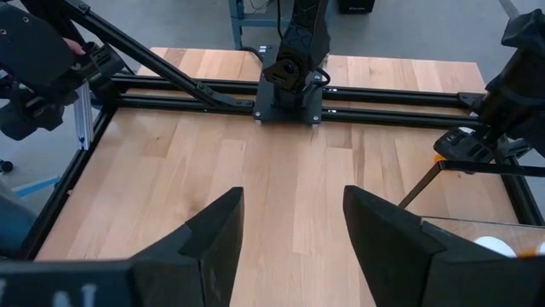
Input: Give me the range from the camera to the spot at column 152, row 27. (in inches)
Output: around 86 inches
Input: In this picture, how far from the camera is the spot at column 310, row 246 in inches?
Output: around 16 inches
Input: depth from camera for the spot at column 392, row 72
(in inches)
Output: around 23 inches
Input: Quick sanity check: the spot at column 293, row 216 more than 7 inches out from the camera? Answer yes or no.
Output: yes
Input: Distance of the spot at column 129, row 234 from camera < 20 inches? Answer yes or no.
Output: yes
